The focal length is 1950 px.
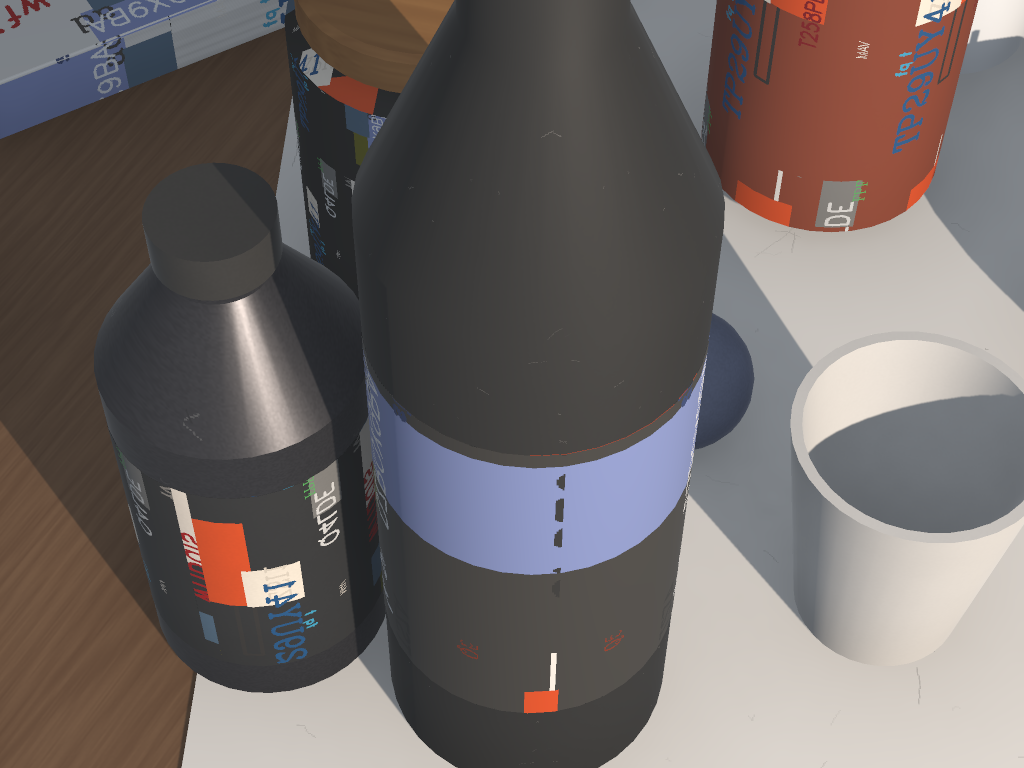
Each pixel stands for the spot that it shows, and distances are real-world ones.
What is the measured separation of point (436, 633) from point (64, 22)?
30.0 centimetres

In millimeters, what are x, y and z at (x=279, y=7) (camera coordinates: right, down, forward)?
(-83, -134, 694)

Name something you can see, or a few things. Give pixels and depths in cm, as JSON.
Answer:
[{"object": "bottle", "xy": [244, 438], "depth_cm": 44.9}]

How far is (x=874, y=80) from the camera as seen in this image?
0.583 meters

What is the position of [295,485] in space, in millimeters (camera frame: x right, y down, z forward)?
(-52, 24, 466)

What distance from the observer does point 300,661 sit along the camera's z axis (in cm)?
52.7

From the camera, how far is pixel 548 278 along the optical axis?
36.7 cm

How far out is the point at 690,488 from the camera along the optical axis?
1.904 feet

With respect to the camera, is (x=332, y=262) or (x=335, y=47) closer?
(x=335, y=47)

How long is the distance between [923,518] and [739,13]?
16.2 centimetres

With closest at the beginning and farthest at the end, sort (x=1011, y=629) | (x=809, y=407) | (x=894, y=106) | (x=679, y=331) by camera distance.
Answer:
(x=679, y=331), (x=809, y=407), (x=1011, y=629), (x=894, y=106)

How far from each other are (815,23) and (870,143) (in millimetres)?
52

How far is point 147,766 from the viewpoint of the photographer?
0.525 m

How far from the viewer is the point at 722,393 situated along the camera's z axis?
1.838ft

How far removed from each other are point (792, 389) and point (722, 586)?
0.250 feet

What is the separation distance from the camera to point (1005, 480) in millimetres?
519

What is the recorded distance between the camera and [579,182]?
0.359 metres

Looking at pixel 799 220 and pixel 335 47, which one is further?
pixel 799 220
